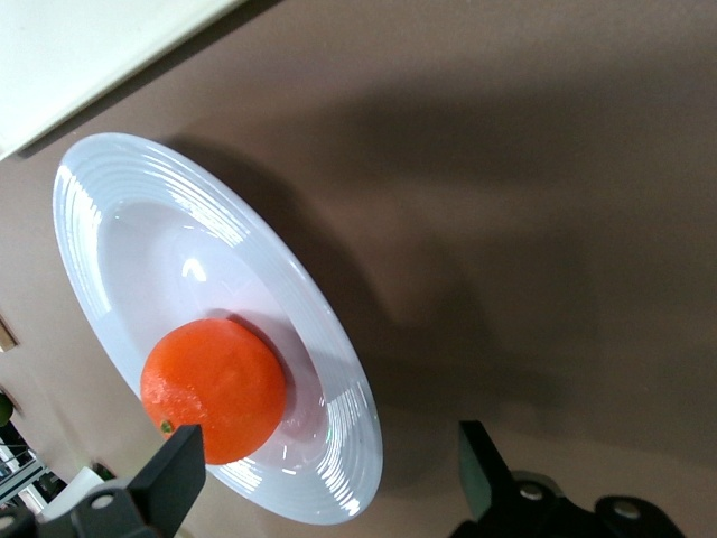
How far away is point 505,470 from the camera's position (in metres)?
0.115

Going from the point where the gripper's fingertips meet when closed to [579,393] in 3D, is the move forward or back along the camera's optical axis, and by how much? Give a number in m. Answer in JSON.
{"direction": "back", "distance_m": 0.021}

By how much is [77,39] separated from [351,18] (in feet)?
0.502

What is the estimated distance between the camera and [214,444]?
0.199 metres

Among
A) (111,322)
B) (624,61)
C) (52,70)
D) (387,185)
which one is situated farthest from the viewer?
(111,322)

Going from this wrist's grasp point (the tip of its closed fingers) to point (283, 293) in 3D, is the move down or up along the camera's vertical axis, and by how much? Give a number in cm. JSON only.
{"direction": "up", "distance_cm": 5.1}

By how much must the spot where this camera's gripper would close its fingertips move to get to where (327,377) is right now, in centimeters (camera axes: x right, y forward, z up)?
(-0.2, 0.8, 1.8)

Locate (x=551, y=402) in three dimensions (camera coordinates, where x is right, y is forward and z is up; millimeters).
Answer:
(67, 151, -46)

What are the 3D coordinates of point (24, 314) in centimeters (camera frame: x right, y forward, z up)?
(-40.0, 50.9, -5.2)

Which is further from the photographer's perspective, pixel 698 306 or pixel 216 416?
pixel 216 416

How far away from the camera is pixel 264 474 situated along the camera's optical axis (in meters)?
0.247

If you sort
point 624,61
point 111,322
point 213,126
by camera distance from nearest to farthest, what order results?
point 624,61 → point 213,126 → point 111,322

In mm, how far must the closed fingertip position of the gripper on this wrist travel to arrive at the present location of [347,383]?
18

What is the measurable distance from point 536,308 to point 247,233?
0.101 m

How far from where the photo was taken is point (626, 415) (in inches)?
5.40

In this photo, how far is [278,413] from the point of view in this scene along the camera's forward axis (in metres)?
0.221

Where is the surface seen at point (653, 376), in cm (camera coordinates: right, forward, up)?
(8.6, 12.7, -3.1)

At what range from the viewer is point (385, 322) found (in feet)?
0.587

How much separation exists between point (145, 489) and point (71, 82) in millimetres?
210

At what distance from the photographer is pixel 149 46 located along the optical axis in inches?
7.01

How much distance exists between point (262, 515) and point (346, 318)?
27.1 centimetres

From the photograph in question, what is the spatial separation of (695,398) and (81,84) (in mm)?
287

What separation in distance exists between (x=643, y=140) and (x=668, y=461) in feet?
0.334

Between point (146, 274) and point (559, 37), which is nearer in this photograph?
point (559, 37)

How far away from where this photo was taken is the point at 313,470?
0.707 ft

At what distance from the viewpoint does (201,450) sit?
0.488ft
